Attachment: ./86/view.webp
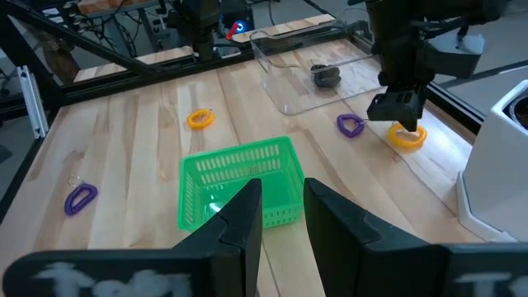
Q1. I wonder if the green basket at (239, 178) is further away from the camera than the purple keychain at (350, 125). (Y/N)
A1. N

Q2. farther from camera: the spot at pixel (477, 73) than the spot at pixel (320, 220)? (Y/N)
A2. Y

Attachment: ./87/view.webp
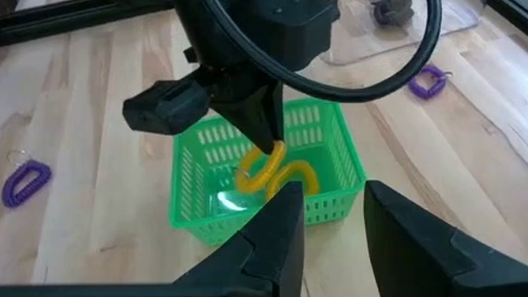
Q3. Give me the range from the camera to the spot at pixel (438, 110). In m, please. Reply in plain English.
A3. The spot at pixel (438, 110) lies at roughly 0.402 meters from the camera.

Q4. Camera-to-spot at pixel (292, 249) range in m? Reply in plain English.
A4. The distance from the camera to the spot at pixel (292, 249) is 0.072 meters.

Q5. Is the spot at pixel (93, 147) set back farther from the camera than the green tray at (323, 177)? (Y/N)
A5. Y

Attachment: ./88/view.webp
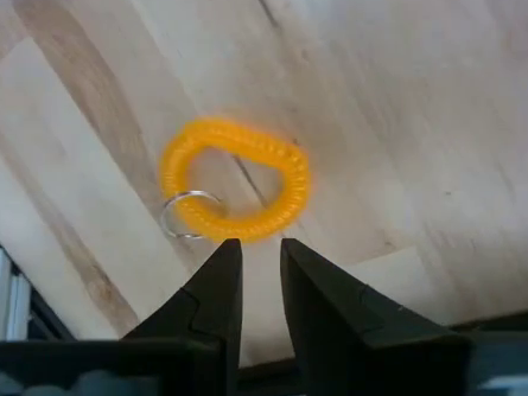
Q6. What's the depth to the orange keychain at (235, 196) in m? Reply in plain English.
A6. The camera sees the orange keychain at (235, 196) at a depth of 0.151 meters.

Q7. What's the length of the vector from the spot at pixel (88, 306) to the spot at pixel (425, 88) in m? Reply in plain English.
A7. Measured point to point, the spot at pixel (88, 306) and the spot at pixel (425, 88) are 0.192 meters apart.

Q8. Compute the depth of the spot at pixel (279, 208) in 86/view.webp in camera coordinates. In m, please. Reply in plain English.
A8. Measured from the camera, the spot at pixel (279, 208) in 86/view.webp is 0.298 meters away.

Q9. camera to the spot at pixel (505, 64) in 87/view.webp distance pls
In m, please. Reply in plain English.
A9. The distance between the lens and the spot at pixel (505, 64) in 87/view.webp is 0.431 meters.

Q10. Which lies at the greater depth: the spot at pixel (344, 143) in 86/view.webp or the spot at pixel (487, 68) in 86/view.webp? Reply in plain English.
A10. When the spot at pixel (344, 143) in 86/view.webp and the spot at pixel (487, 68) in 86/view.webp are compared by camera distance, the farther is the spot at pixel (487, 68) in 86/view.webp.

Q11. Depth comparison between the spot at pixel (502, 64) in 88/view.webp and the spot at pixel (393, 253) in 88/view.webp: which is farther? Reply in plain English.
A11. Of the pair the spot at pixel (502, 64) in 88/view.webp and the spot at pixel (393, 253) in 88/view.webp, the one farther out is the spot at pixel (393, 253) in 88/view.webp.

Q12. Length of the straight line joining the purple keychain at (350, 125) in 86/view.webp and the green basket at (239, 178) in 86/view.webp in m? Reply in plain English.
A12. A straight line from the purple keychain at (350, 125) in 86/view.webp to the green basket at (239, 178) in 86/view.webp would be 0.212 meters long.

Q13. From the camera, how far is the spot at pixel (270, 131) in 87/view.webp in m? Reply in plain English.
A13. The range from the camera to the spot at pixel (270, 131) in 87/view.webp is 0.319 meters.

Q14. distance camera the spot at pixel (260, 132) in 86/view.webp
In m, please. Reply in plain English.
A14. The photo places the spot at pixel (260, 132) in 86/view.webp at a depth of 0.475 meters.

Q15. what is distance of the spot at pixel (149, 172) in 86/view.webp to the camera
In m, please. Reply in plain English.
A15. The spot at pixel (149, 172) in 86/view.webp has a depth from the camera of 0.435 meters.

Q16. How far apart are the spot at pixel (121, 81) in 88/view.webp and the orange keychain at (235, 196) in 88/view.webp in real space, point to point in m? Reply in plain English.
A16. The Euclidean distance from the spot at pixel (121, 81) in 88/view.webp to the orange keychain at (235, 196) in 88/view.webp measures 0.061 meters.

